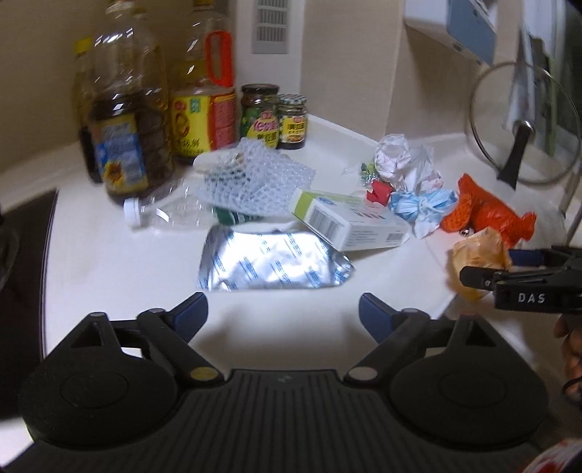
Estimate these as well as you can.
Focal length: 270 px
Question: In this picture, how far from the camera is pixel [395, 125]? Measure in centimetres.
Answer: Close to 39.4 centimetres.

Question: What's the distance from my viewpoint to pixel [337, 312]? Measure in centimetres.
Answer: Around 22.2 centimetres.

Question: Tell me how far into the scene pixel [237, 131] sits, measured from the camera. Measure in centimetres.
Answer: Somewhere near 45.9 centimetres.

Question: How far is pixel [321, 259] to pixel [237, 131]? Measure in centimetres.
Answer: Best guess: 32.2 centimetres.

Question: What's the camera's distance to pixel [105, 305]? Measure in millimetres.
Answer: Estimated at 206 millimetres.

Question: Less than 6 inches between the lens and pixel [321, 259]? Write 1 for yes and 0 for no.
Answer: 0

